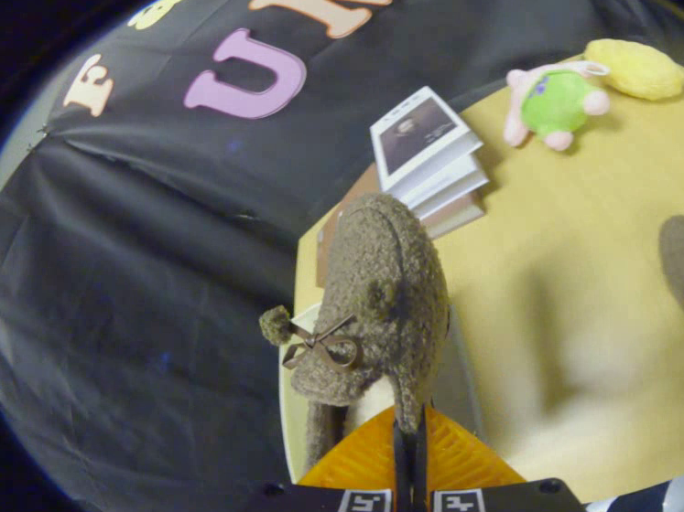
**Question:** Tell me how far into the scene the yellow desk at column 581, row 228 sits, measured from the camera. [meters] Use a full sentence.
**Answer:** Measured from the camera, the yellow desk at column 581, row 228 is 0.282 meters away.

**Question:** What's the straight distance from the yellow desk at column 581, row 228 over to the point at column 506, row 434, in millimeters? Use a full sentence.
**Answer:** From the yellow desk at column 581, row 228 to the point at column 506, row 434 it is 309 millimeters.

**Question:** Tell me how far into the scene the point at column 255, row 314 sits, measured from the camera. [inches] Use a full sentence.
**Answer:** The distance between the lens and the point at column 255, row 314 is 35.5 inches.

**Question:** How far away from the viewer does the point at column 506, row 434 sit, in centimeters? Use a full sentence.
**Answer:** The distance from the camera to the point at column 506, row 434 is 24.7 centimeters.

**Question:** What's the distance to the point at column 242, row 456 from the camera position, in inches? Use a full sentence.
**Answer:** From where the picture was taken, the point at column 242, row 456 is about 23.5 inches away.

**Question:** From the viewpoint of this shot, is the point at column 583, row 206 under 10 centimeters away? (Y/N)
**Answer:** N

